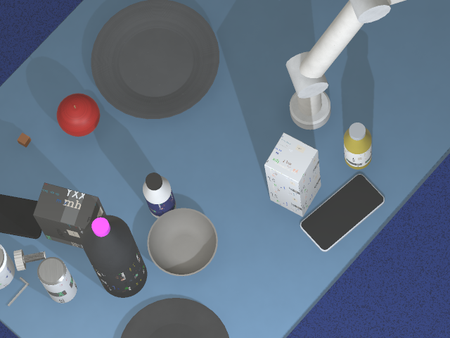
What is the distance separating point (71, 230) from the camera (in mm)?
3348

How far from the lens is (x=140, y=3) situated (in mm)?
3584

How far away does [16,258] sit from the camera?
11.212ft

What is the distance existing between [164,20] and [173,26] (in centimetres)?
2.0

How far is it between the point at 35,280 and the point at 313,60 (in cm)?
67.5

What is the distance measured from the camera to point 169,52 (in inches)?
140.36

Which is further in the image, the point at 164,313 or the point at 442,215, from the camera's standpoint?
the point at 442,215

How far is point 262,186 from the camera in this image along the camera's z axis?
11.368ft

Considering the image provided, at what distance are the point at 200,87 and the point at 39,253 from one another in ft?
1.46

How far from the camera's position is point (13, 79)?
3.58 m

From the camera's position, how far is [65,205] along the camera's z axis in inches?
130.85

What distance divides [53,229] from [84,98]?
0.27 metres

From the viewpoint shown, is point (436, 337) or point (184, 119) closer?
point (184, 119)

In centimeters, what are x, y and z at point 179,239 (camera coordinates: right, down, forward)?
(-8.5, 13.2, 344.0)

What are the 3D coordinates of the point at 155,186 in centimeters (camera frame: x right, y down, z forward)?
(-12.7, 3.2, 332.0)

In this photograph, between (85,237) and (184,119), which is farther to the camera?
(184,119)

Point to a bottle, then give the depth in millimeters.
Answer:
(158, 194), 3346 millimeters

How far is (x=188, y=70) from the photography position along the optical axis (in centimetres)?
355.0
